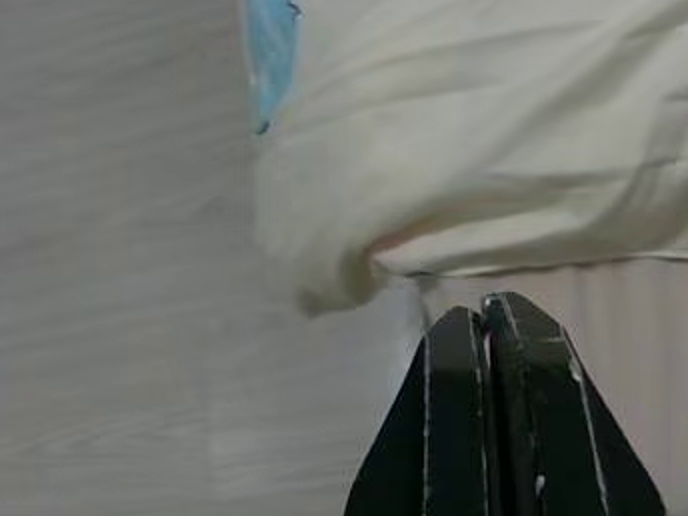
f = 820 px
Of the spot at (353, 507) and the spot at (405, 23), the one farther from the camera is the spot at (405, 23).
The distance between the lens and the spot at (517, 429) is 7.5 cm.
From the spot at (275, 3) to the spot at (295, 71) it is 4.7 cm.
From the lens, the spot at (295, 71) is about 39.7 cm away.
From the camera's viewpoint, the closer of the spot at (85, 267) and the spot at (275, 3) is the spot at (275, 3).
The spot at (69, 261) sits 93.2 cm from the camera.
